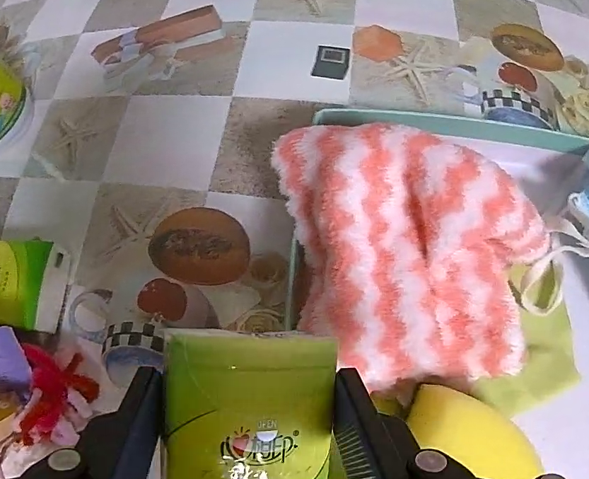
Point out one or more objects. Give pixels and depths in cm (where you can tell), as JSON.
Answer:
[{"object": "pink-and-white striped towel", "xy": [404, 245], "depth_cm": 15.7}, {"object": "green cloth", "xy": [537, 358], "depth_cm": 17.5}, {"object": "green tissue pack", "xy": [247, 444], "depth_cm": 10.2}, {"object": "yellow sponge", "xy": [472, 460]}]

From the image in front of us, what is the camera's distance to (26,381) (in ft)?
0.578

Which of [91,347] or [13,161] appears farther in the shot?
[13,161]

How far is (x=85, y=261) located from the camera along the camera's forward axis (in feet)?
0.712

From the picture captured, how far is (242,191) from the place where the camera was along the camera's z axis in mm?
221

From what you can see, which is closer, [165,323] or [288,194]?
[288,194]

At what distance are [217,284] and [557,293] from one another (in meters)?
0.169

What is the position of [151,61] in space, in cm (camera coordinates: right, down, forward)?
(-9.0, -11.8, 25.7)

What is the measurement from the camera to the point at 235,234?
0.215 m

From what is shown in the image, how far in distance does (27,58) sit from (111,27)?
0.076m

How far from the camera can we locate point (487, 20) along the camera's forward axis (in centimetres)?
24.6

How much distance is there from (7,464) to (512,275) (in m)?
0.254

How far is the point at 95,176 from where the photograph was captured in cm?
23.3

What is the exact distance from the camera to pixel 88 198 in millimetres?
229

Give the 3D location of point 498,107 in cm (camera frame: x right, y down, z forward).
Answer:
(12.0, -7.7, 22.5)

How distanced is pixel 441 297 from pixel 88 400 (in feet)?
0.554

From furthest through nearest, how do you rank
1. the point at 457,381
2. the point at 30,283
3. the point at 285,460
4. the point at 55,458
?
the point at 30,283, the point at 457,381, the point at 285,460, the point at 55,458

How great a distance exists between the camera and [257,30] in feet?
0.838
